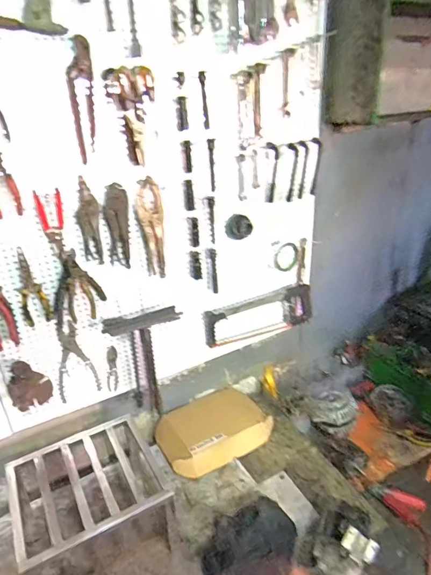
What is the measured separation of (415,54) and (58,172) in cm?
93.8

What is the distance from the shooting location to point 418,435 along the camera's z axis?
150.5 centimetres

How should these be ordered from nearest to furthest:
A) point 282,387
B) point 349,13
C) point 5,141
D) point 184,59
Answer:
point 5,141 < point 184,59 < point 349,13 < point 282,387

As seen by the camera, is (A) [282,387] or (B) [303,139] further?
(A) [282,387]

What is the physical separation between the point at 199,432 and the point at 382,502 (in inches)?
23.37

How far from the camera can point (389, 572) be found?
963mm

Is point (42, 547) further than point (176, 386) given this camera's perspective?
No

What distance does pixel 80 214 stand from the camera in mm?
918

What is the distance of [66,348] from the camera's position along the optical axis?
1.045 metres

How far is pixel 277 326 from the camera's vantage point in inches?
55.98

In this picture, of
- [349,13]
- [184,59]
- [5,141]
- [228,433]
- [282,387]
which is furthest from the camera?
[282,387]

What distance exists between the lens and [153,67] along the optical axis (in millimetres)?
869

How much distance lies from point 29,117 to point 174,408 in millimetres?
951

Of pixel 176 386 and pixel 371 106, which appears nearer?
pixel 371 106

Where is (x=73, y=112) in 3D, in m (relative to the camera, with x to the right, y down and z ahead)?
(-0.293, -0.362, 0.829)

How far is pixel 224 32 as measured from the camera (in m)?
0.900

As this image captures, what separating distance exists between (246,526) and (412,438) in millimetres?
790

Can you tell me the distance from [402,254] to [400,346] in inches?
15.50

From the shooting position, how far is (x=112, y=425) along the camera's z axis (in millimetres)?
1129

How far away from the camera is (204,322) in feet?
4.043

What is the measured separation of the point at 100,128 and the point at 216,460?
98.0 cm

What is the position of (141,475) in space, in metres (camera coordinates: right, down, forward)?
(-0.223, 0.565, 1.206)

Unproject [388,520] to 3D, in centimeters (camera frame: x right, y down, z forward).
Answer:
(49.6, 67.1, 115.5)
